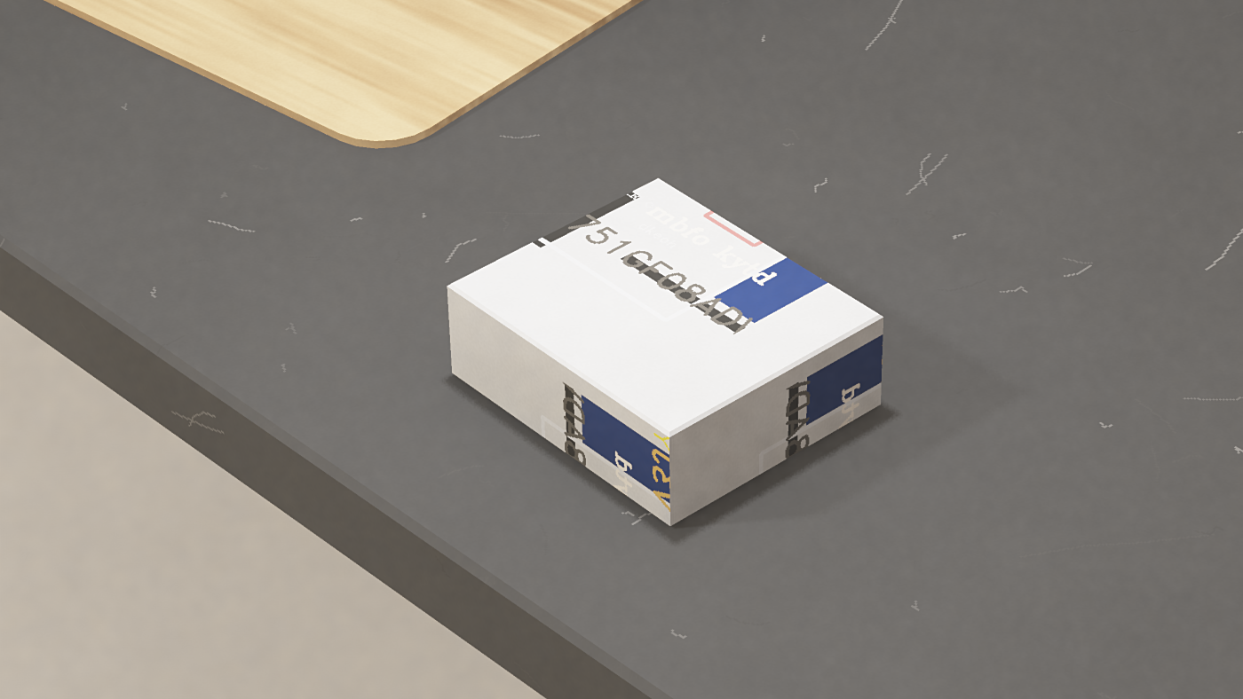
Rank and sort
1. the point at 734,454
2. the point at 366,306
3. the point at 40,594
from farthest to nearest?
the point at 40,594 > the point at 366,306 > the point at 734,454

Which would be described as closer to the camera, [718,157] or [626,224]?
[626,224]

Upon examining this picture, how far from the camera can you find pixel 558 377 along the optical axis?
85.6 cm

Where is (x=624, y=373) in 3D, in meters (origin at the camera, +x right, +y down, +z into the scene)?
(0.001, 0.006, 0.847)

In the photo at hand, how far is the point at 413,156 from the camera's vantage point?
976 millimetres

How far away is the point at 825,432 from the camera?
0.871 meters

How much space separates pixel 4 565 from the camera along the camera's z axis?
5.963ft

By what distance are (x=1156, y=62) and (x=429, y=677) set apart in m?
0.813

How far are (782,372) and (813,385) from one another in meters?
0.014

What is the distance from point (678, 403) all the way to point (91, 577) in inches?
40.04

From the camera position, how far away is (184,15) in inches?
40.68

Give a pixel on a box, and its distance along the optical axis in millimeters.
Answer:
(665, 349), 855 millimeters

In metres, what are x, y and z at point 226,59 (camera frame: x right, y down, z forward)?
(-0.113, -0.083, 1.013)

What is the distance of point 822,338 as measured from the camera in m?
0.857

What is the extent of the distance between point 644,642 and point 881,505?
0.246 feet

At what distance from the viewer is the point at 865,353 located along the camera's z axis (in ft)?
2.845

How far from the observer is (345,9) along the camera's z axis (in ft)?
3.394

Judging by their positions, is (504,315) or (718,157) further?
(718,157)
